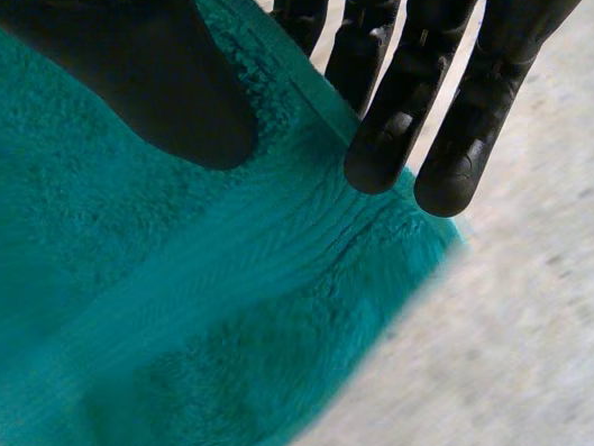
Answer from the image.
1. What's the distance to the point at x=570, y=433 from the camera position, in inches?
Seen from the camera, the point at x=570, y=433 lies at a depth of 22.1 in.
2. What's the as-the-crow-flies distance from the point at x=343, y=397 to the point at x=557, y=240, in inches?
Measured in 3D, the distance from the point at x=343, y=397 to the point at x=557, y=240 is 15.2 in.
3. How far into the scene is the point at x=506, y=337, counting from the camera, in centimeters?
The estimated depth of the point at x=506, y=337 from the camera is 59.3 cm.
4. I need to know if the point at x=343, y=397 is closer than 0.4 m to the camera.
No
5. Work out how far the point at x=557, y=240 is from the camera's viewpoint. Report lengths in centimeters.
In camera coordinates, the point at x=557, y=240 has a depth of 64.1 cm.
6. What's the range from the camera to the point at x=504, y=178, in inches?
The point at x=504, y=178 sits 26.3 in from the camera.
